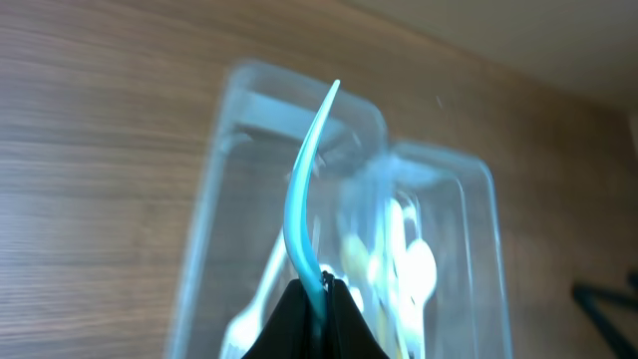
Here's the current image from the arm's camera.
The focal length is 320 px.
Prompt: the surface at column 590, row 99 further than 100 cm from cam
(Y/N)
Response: N

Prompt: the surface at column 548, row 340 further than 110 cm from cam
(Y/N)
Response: N

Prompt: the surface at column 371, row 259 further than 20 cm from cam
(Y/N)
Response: Y

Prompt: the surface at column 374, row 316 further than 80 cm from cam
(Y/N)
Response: N

